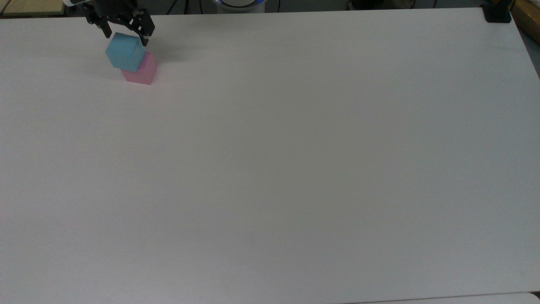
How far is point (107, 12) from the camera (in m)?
0.777
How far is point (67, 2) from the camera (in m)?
0.709
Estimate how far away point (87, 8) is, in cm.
81.7
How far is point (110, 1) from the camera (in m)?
0.754
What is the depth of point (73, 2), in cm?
71.6
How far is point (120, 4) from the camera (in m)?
0.774
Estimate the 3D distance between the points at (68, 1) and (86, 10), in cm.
12.3
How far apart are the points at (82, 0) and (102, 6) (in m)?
0.048
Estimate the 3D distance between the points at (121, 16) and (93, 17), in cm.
9.1
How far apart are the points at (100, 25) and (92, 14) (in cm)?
2.9
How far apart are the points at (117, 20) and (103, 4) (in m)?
0.064
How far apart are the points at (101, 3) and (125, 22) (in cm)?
7.4
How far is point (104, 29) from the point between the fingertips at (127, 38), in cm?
5.2
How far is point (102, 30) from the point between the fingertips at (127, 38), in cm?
5.6
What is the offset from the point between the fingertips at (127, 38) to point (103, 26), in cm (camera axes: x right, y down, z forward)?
-4.3, -1.9, -3.3
